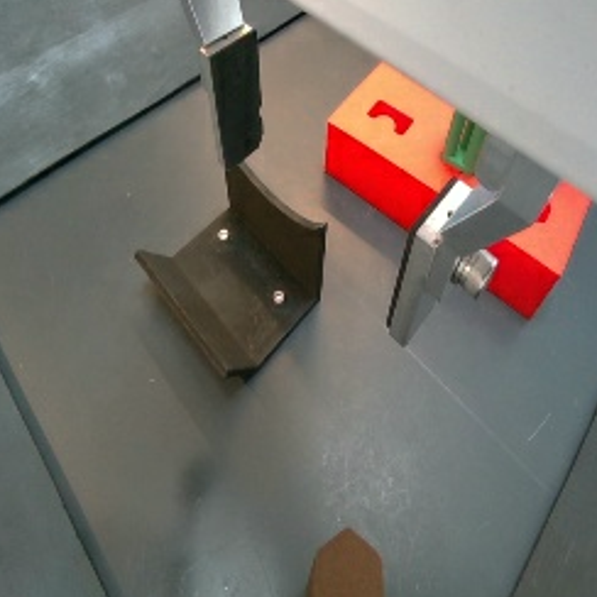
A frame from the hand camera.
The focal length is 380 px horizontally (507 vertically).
What is the depth value of the point at (568, 451)?
A: 13.7 cm
B: 28.9 cm
C: 6.5 cm
D: 61.2 cm
Answer: B: 28.9 cm
Could you estimate how far the fixture at (236, 289) is from the camera?
A: 3.6 cm
B: 16.1 cm
C: 7.6 cm
D: 34.0 cm
Answer: D: 34.0 cm
What's the as-the-crow-flies distance from the red board at (395, 155) to the point at (417, 192)?
A: 3.3 cm
B: 6.4 cm
Answer: A: 3.3 cm
